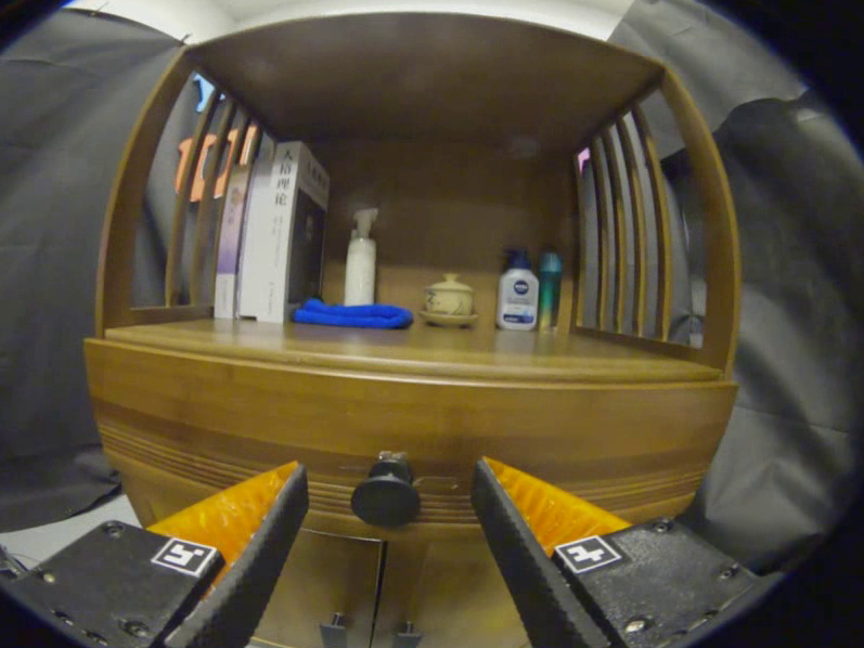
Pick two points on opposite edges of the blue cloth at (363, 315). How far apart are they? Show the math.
Real span ~ 14.2 cm
Edge pixels: (296, 310), (412, 320)
Span in the image = sqrt((412 - 296)**2 + (320 - 310)**2) = 116 px
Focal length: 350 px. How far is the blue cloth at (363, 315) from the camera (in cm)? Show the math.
Distance = focal length * real span / span in the image = 350 * 14.2 / 116 = 42.8 cm
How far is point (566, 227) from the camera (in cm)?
51.0
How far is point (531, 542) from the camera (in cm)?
7.7
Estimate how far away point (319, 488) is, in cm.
21.2
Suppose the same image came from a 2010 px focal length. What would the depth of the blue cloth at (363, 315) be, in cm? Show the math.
Distance = focal length * real span / span in the image = 2010 * 14.2 / 116 = 246.1 cm
